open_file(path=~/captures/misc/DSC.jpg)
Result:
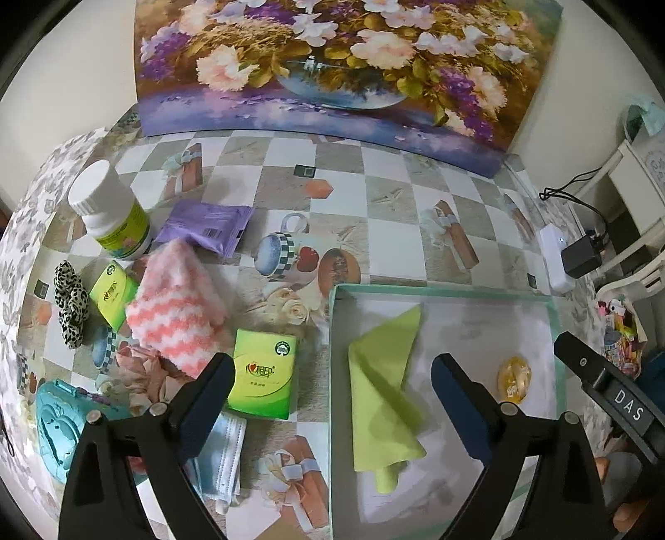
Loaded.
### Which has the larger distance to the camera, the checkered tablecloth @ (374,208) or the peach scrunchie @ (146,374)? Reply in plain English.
The checkered tablecloth, it's more distant.

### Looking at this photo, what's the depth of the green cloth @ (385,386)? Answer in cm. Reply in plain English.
Roughly 18.8 centimetres from the viewpoint.

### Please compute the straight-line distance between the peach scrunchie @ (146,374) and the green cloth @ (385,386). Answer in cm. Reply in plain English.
Roughly 19.5 centimetres in a straight line.

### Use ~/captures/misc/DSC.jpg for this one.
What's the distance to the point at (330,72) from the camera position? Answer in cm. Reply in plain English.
About 24.1 centimetres.

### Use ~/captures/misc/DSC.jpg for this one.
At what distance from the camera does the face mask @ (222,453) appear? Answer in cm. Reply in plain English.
Approximately 14.7 centimetres.

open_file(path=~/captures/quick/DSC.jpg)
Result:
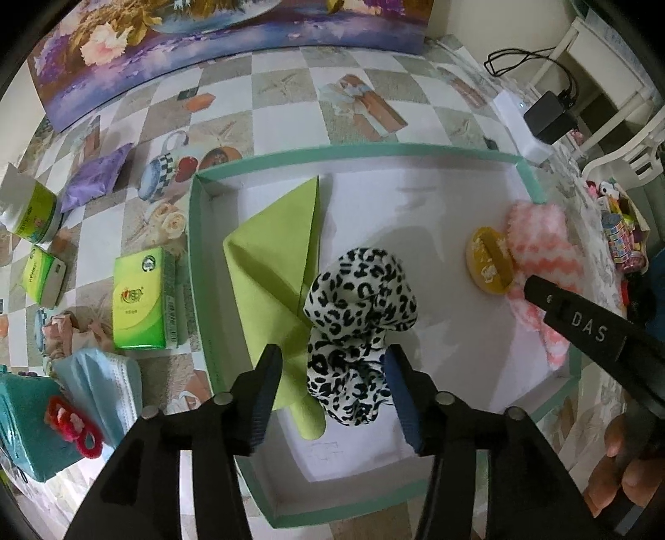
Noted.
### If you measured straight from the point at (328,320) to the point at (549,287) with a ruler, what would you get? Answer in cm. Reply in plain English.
~14.2 centimetres

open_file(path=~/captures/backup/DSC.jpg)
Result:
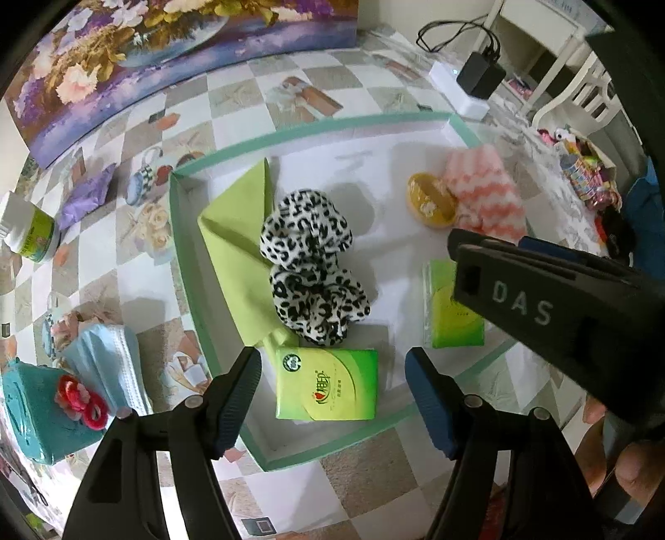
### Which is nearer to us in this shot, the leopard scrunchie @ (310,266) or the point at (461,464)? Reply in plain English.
The point at (461,464) is the nearer one.

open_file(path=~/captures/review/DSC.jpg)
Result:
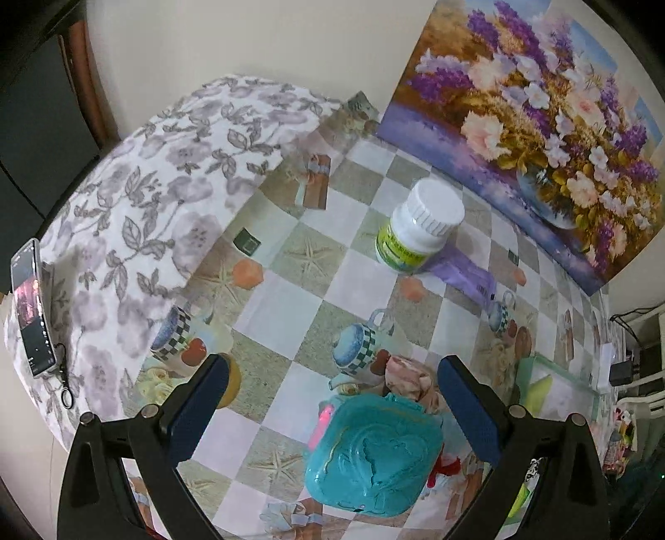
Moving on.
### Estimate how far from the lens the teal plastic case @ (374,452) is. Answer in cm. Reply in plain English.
About 12.8 centimetres from the camera.

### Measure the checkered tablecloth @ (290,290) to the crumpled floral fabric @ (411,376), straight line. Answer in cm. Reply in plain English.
Somewhere around 14.1 centimetres.

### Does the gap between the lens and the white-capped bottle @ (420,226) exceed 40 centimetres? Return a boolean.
false

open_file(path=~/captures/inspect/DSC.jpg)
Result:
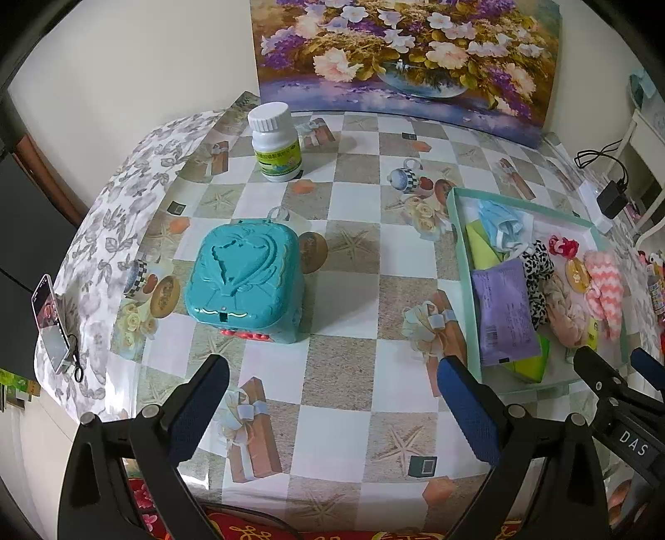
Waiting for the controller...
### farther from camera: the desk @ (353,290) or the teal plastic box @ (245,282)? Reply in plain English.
The desk, by depth.

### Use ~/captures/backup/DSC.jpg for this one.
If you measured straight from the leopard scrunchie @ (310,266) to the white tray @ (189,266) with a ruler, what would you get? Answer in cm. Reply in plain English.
My estimate is 8.9 centimetres.

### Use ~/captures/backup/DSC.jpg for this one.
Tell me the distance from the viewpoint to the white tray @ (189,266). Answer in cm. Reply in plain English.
About 16.2 centimetres from the camera.

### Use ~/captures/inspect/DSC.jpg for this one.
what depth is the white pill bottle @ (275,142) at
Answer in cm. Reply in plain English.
It's roughly 26.3 centimetres from the lens.

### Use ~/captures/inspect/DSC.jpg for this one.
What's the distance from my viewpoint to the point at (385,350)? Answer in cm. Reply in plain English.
Maybe 22.5 centimetres.

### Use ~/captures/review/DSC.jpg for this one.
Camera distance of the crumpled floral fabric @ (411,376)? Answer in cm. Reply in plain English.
It's 21.7 centimetres away.

